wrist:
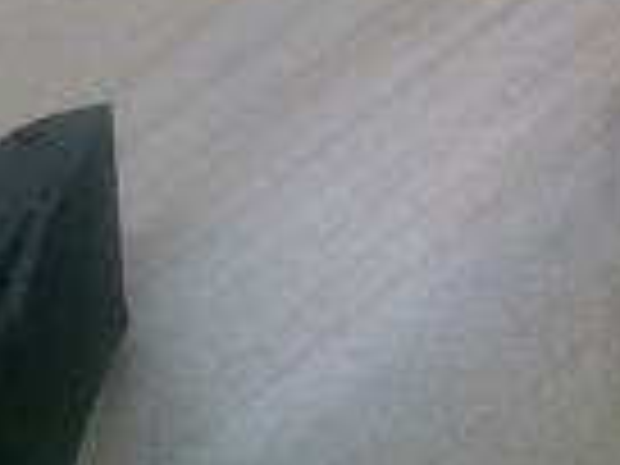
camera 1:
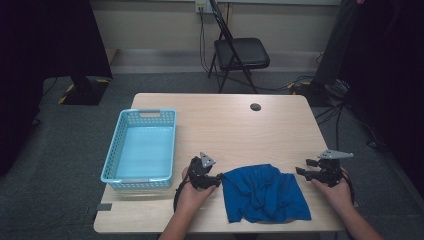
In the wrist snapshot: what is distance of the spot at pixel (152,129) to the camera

roughly 0.123 m

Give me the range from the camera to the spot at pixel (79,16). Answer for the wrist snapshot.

roughly 0.129 m

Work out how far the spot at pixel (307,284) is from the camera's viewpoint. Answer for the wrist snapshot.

roughly 0.116 m

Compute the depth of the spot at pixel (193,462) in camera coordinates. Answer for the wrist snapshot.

roughly 0.108 m

